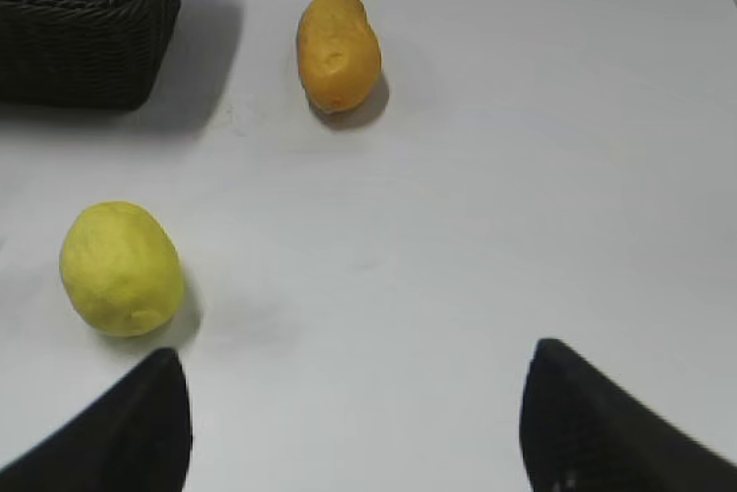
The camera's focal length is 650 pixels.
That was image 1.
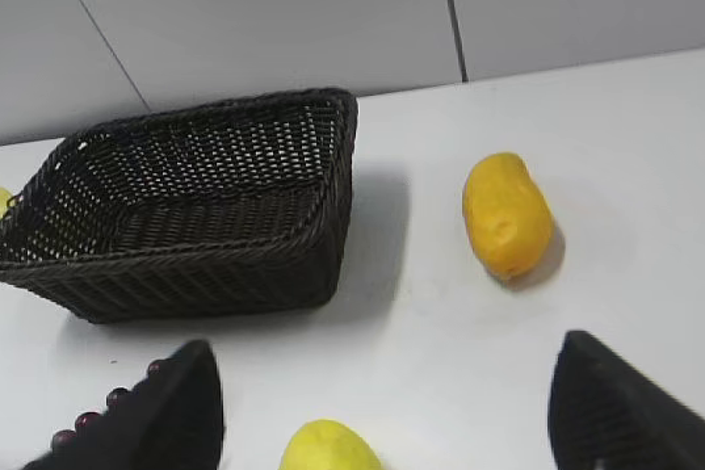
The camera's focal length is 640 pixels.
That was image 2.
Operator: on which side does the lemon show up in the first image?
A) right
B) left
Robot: B)
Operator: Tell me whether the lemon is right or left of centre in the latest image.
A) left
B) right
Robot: B)
